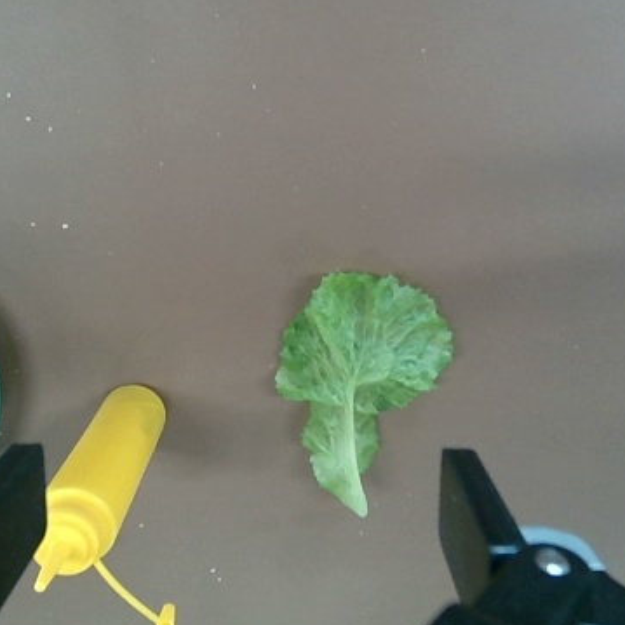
> Which direction and how far sideways to align the fingertips with the yellow squeeze bottle in inches? Positive means left.
+3.8
> Estimate how much forward motion is left before the fingertips come level with the yellow squeeze bottle. Report lengths in inches.
7.3
> Side offset from my fingertips to the green lettuce leaf in inches? Count left as positive.
-2.6
> The green lettuce leaf: still ahead of the fingertips after they advance 15 inches in the direction they face?
No.
